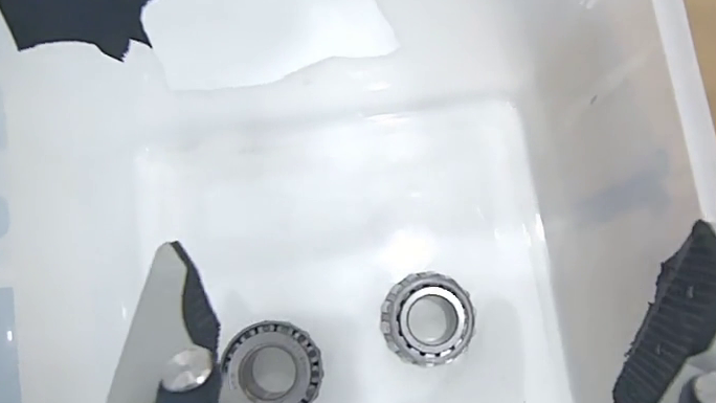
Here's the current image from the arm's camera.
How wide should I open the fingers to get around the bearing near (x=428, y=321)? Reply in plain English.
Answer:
A grasp on the bearing near (x=428, y=321) requires a jaw opening of about 3.7 centimeters.
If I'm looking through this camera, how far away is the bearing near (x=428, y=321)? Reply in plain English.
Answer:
In camera coordinates, the bearing near (x=428, y=321) has a depth of 20.3 centimeters.
